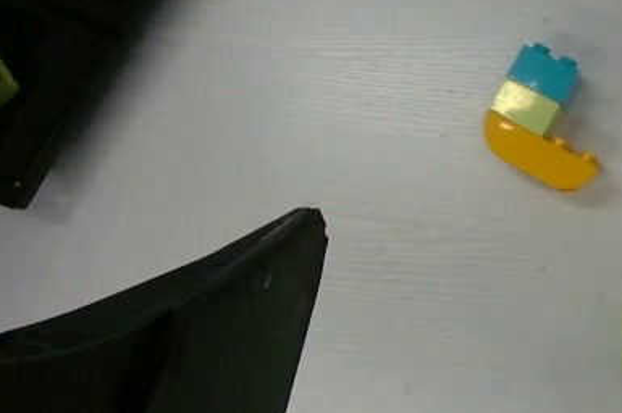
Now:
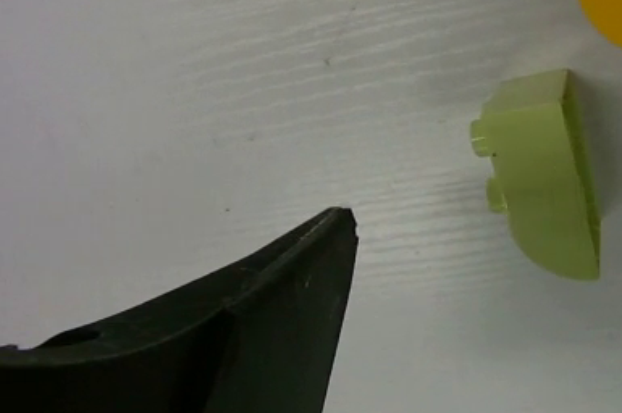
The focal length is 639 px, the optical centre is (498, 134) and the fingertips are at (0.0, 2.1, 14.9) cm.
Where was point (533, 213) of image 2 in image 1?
out of view
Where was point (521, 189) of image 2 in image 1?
out of view
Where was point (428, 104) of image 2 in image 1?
[593, 305]
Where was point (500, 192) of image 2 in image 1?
out of view
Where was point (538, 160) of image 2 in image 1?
out of view
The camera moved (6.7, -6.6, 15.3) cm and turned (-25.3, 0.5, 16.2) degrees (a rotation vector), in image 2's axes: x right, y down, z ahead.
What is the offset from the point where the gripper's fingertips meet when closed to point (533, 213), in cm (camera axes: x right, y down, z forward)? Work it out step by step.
In image 1: out of view, so can't triangulate
Depth ≈ 15.2 cm
Right of the camera = (x - centre x) · depth / focal length = (533 - 498) · 15.2 / 639 = 0.8 cm
Down from the camera = (y - centre y) · depth / focal length = (213 - 134) · 15.2 / 639 = 1.9 cm
From the fingertips = (right, down, depth) - fingertips = (0.8, 1.9, 15.2) - (0.0, 2.1, 14.9) = (0.8, -0.2, 0.3) cm
Between the fingers? yes
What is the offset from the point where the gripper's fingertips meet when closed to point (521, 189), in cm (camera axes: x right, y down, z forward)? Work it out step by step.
In image 1: out of view, so can't triangulate
Depth ≈ 15.1 cm
Right of the camera = (x - centre x) · depth / focal length = (521 - 498) · 15.1 / 639 = 0.5 cm
Down from the camera = (y - centre y) · depth / focal length = (189 - 134) · 15.1 / 639 = 1.3 cm
From the fingertips = (right, down, depth) - fingertips = (0.5, 1.3, 15.1) - (0.0, 2.1, 14.9) = (0.5, -0.8, 0.2) cm
Between the fingers? maybe
